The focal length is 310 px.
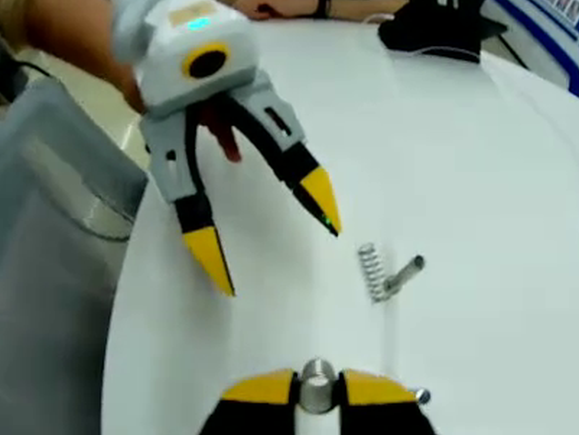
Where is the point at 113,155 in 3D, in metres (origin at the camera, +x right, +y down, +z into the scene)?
(-0.174, -0.061, 0.259)

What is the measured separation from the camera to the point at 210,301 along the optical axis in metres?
0.242

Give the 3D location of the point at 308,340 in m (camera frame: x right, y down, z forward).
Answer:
(0.014, 0.098, 0.230)

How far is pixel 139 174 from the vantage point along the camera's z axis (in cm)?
29.5

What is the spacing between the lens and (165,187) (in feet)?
0.594

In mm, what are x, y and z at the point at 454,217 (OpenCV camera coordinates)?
(177, -1, 294)

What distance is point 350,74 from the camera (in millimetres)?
410

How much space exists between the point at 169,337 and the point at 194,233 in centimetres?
10.6

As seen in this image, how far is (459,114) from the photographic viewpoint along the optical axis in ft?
1.269

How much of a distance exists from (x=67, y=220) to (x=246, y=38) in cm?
25.0

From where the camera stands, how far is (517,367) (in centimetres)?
21.2

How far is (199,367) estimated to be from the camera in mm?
214

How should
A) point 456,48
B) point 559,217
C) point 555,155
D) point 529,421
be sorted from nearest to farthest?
point 529,421 < point 559,217 < point 555,155 < point 456,48

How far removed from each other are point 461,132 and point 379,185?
0.589ft

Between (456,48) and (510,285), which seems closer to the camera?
(510,285)

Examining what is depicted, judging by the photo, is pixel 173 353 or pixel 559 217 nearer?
pixel 173 353

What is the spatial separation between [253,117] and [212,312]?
15.5cm

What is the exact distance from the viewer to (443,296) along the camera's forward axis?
0.250 m

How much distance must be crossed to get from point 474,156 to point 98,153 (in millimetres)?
437

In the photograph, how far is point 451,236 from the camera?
283 millimetres

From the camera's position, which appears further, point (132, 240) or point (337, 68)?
point (337, 68)

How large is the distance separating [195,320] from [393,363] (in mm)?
168

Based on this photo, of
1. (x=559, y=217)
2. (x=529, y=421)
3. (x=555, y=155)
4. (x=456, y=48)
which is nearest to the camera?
(x=529, y=421)
